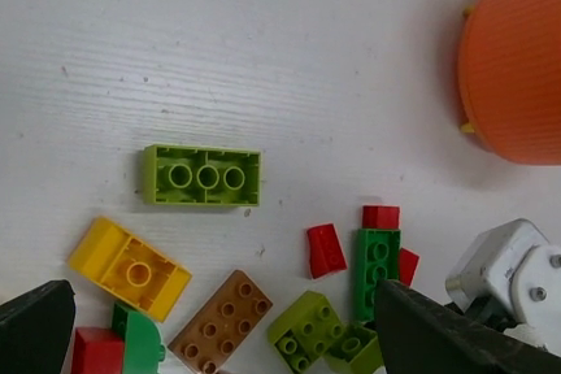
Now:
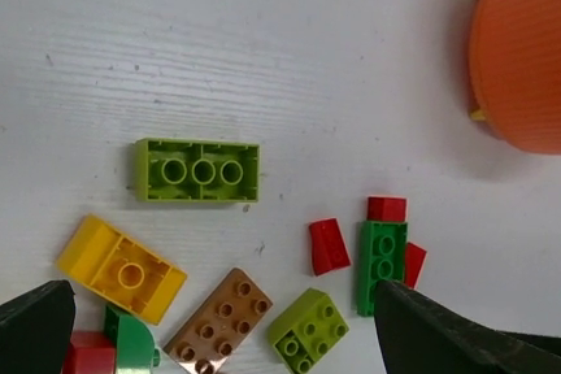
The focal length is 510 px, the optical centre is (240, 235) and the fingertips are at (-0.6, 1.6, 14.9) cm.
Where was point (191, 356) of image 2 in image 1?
[195, 353]
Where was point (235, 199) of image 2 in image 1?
[237, 203]
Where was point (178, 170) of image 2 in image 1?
[184, 175]
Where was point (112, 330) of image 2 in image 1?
[120, 326]
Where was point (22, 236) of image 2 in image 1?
[36, 236]
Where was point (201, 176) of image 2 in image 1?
[206, 181]
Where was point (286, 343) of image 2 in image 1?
[285, 342]
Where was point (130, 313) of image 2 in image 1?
[138, 310]
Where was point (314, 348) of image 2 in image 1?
[312, 347]
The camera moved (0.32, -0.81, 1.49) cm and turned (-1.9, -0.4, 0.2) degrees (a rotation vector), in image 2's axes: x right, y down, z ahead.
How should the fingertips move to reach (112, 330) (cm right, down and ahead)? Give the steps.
Match in image 1: (120, 326)
Lens distortion: small
Without the rotation = (120, 326) rotated by (1.9, 0.4, -0.2) degrees = (125, 309)
Parallax in y = 309 − 330 = -21 px
Pixels from centre = 309 − 235 = 74 px
Depth = (focal length × move down − pixels from centre × move ahead) ÷ parallax = (510 × (-0.81) − 74 × 1.49) ÷ (-21) = (-413.1 − 110.26) ÷ (-21) = -523.36 ÷ (-21) = 24.9 cm
Right of the camera = (x − centre x) × depth ÷ focal length = (112 − 240) × 24.9 ÷ 510 = -6.2 cm
Down from the camera = (y − centre y) × depth ÷ focal length = (330 − 235) × 24.9 ÷ 510 = 4.6 cm
From the fingertips = (right, down, depth) − fingertips = (-6.2, 4.6, 24.9) − (-0.6, 1.6, 14.9) = (-5.6, 3.0, 10.0) cm
Would closing now pinch that exact spot? no
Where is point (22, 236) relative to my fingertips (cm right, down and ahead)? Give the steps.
Match in image 1: (36, 236)
Lens distortion: small
Without the rotation = (36, 236) rotated by (1.9, 0.4, -0.2) degrees = (40, 220)
Parallax in x = 40 − 22 = 18 px
Pixels from centre = 40 − 240 = -200 px
Depth = (focal length × move right − pixels from centre × move ahead) ÷ parallax = (510 × 0.32 − (-200) × 1.49) ÷ 18 = (163.2 − (-298)) ÷ 18 = 461.2 ÷ 18 = 25.6 cm
Right of the camera = (x − centre x) × depth ÷ focal length = (22 − 240) × 25.6 ÷ 510 = -10.9 cm
Down from the camera = (y − centre y) × depth ÷ focal length = (236 − 235) × 25.6 ÷ 510 = 0.1 cm
From the fingertips = (right, down, depth) − fingertips = (-10.9, 0.1, 25.6) − (-0.6, 1.6, 14.9) = (-10.3, -1.5, 10.7) cm
Would closing now pinch that exact spot? no
